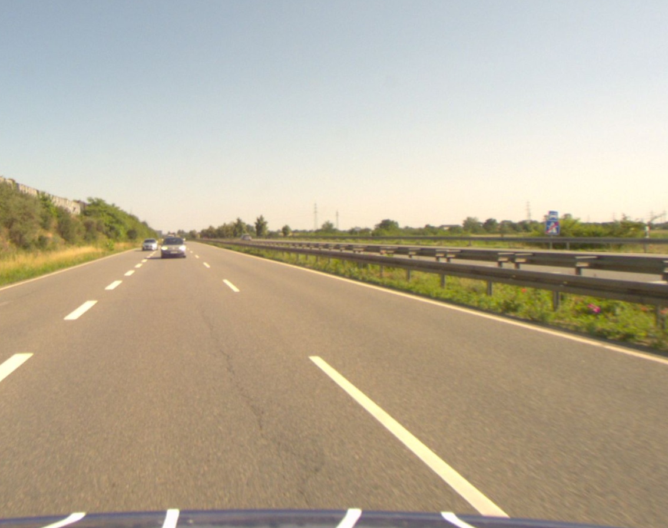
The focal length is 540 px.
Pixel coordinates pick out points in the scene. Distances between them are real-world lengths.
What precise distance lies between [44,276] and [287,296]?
14.7 meters

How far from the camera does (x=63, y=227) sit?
47906mm

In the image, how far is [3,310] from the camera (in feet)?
36.9

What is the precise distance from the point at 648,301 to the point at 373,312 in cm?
401

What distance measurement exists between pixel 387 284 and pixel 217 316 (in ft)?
21.7

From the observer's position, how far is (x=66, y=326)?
9216mm

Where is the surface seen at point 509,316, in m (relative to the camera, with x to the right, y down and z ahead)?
(2.80, 0.89, 10.70)

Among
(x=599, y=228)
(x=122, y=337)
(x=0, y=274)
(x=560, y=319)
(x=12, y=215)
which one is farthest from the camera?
(x=599, y=228)

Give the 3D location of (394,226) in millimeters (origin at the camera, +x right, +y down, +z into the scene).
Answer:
(6084, -4435, 67712)

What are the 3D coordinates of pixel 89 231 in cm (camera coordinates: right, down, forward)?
(-2905, -374, 5878)

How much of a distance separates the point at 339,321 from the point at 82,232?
57.4 m

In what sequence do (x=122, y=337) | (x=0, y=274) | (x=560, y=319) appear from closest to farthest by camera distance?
(x=122, y=337) → (x=560, y=319) → (x=0, y=274)

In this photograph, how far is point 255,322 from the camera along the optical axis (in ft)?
31.5

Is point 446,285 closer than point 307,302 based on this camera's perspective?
No

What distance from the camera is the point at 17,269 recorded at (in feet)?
66.6

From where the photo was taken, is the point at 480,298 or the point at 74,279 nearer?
the point at 480,298

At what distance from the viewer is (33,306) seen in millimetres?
12008

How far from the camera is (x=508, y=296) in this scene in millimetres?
12805

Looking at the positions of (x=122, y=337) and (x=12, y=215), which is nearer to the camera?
(x=122, y=337)

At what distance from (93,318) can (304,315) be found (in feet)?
14.1

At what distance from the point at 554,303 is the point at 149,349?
780 cm

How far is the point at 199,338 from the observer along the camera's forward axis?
8.39 m

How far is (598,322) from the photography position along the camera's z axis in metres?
9.98
